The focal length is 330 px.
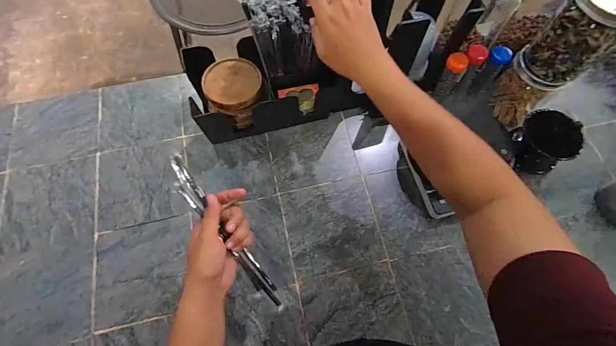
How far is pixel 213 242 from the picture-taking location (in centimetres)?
37.5

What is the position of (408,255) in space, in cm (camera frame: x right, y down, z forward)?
(16.1, 13.2, 52.5)

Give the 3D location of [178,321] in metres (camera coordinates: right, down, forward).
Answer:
(-0.138, 0.159, 0.362)

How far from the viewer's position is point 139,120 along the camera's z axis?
0.63m

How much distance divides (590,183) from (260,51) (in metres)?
0.63

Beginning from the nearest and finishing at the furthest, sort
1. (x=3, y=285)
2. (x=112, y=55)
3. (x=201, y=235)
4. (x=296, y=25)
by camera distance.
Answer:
1. (x=201, y=235)
2. (x=296, y=25)
3. (x=3, y=285)
4. (x=112, y=55)

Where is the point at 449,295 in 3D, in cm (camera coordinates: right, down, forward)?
(22.1, 19.0, 50.7)

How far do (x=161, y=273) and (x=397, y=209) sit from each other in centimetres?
39.4

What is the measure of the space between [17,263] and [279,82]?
1.647 feet

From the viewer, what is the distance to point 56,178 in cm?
59.1

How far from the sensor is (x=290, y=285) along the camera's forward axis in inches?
20.20

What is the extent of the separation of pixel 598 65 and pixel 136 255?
0.98m

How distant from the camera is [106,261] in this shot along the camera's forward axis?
53.3 centimetres

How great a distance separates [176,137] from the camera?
618 mm

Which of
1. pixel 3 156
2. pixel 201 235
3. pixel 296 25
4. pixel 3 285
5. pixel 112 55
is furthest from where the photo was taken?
pixel 112 55

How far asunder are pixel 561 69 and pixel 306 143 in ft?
1.39

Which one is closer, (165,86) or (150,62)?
(165,86)

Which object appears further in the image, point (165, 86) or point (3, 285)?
point (165, 86)

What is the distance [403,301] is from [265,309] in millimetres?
209

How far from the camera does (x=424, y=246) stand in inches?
21.00

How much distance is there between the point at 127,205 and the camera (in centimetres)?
56.8

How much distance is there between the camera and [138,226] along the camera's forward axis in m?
0.56

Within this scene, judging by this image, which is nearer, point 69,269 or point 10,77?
point 69,269
